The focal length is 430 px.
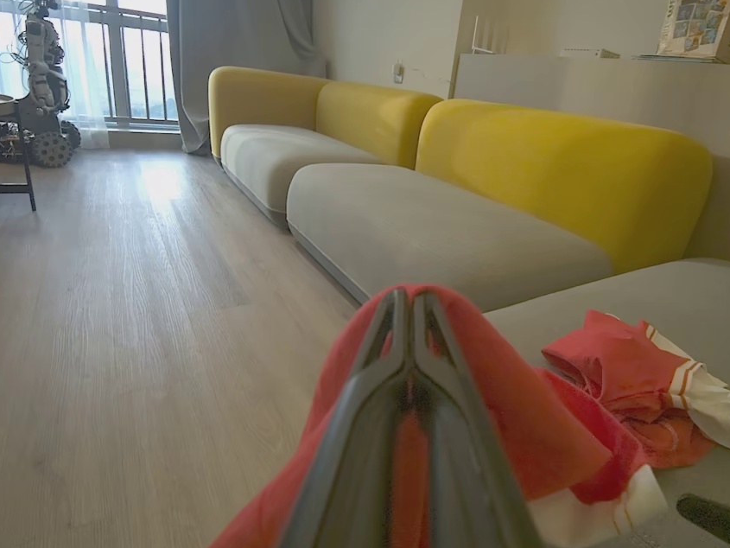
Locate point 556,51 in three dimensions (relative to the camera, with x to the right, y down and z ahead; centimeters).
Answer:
(87.6, -102.9, 179.4)

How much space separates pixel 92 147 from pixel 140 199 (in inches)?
56.35

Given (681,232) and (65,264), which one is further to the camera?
(65,264)

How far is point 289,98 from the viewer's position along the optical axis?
9.094 ft

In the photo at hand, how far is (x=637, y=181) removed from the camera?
3.390 ft

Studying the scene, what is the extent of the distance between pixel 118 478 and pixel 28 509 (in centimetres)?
12.8

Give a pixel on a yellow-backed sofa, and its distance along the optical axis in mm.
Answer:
(561,161), 1213 mm

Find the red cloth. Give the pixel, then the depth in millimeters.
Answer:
(528, 420), 116 millimeters

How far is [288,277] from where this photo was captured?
155.9 centimetres

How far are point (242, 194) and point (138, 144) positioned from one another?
144.3cm

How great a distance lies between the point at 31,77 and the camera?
2577 millimetres

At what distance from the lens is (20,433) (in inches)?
34.00

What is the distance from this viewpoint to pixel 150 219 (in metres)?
2.00

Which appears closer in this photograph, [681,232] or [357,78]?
[681,232]

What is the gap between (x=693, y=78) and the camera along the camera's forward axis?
1.11 meters

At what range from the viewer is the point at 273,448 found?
862 mm

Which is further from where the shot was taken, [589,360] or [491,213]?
[491,213]

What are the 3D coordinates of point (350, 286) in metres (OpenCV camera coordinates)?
(-0.045, 0.038, 1.335)

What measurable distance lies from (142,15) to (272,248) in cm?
262.5
